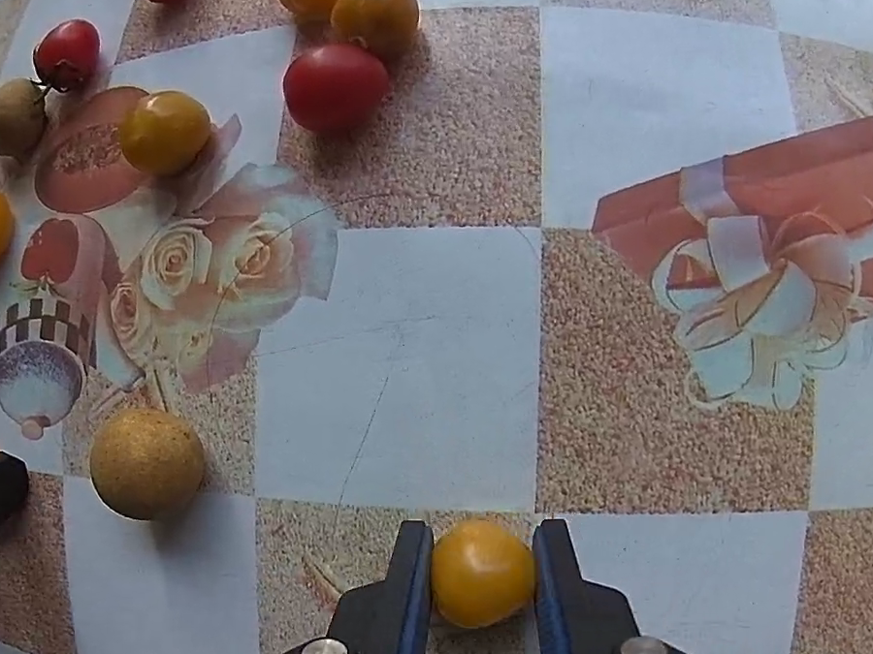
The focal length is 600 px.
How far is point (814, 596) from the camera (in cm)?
12.5
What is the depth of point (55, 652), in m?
0.141
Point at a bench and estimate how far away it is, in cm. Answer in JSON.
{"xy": [689, 409], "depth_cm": 13.0}
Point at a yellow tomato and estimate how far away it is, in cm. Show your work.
Location: (482, 574)
Edges: (483, 518), (483, 628)
Size in the image = 628 − 518 = 110 px
Actual size ≈ 2.2 cm
Depth = focal length × actual size / size in the image = 600 × 2.2 / 110 = 12.0 cm
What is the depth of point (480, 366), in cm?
13.3
